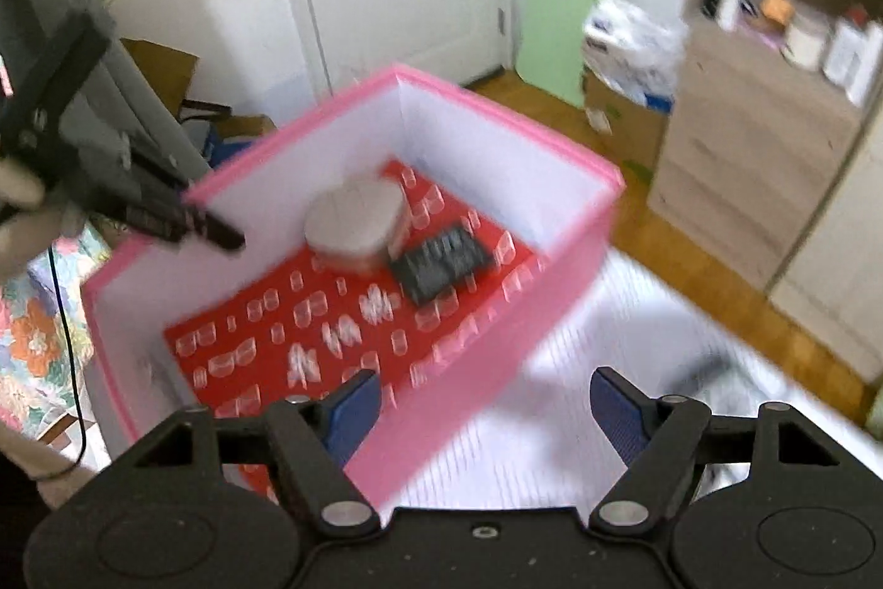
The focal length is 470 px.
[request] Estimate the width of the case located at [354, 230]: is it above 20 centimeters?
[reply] No.
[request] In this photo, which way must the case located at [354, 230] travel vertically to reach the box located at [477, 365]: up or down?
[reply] Down.
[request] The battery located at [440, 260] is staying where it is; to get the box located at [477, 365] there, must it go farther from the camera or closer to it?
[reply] Farther.
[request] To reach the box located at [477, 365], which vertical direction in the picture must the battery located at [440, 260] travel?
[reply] Down.
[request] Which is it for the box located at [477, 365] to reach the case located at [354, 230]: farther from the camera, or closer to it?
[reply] Farther.
